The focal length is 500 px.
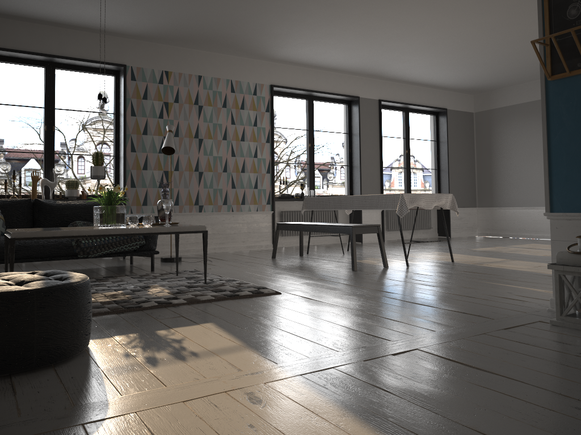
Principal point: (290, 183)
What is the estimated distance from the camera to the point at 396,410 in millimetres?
1591

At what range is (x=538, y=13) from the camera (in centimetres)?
314

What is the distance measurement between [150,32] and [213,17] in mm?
1040

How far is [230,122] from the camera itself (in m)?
7.65

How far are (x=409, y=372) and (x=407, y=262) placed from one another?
3458mm

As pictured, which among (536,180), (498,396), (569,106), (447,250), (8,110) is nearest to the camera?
(498,396)

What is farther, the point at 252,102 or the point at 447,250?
the point at 252,102

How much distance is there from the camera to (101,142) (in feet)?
119

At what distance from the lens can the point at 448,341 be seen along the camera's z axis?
2.39m

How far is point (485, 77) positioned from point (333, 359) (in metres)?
8.33

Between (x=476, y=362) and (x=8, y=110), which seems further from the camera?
(x=8, y=110)

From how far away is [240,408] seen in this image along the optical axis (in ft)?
5.33

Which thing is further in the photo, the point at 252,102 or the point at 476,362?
the point at 252,102

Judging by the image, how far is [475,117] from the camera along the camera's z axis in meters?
10.7

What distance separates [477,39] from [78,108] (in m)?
33.7

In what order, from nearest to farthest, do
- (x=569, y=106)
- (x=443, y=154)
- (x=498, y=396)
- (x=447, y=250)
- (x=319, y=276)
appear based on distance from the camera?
(x=498, y=396) → (x=569, y=106) → (x=319, y=276) → (x=447, y=250) → (x=443, y=154)

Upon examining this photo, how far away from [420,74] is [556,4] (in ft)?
19.8

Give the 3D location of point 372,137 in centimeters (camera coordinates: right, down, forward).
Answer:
(149, -84, 915)

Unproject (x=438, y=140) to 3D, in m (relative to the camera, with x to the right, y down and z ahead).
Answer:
(3.06, -0.88, 10.35)

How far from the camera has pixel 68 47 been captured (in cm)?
648

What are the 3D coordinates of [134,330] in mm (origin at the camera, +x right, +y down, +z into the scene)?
(-835, 791, 2692)

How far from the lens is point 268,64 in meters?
8.05

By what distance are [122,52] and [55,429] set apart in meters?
6.12
